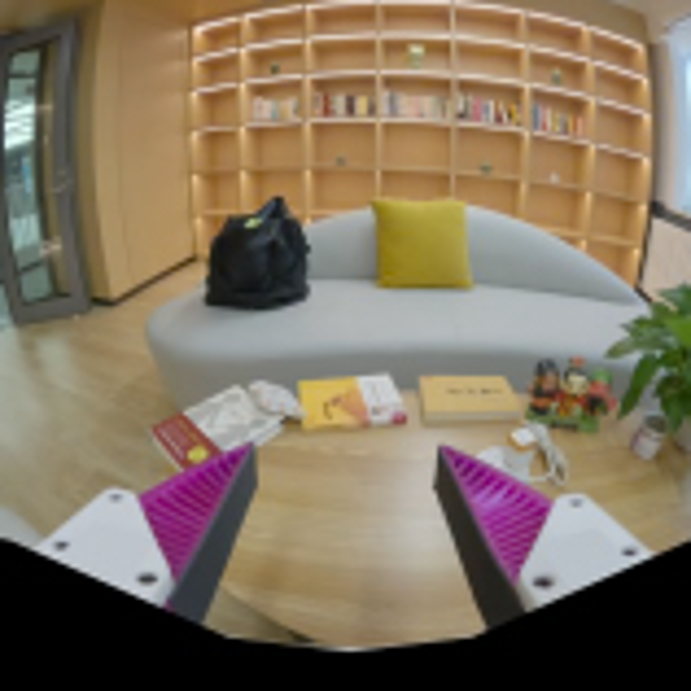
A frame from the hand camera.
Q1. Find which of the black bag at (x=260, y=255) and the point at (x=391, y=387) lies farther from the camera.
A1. the black bag at (x=260, y=255)

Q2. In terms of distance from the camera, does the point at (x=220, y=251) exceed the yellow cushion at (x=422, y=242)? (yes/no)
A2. no

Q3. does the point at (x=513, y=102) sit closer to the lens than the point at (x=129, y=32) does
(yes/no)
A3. no

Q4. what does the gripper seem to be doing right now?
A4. It's open and empty over the table, maybe about to pick something up.

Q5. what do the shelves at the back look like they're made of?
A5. They look like light-coloured wood.

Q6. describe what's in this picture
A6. An open gripper over a wooden table with books, a cable, figurines and other small items, with a sofa and lit shelves behind it.

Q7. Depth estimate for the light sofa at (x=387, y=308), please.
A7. ~4.4 ft

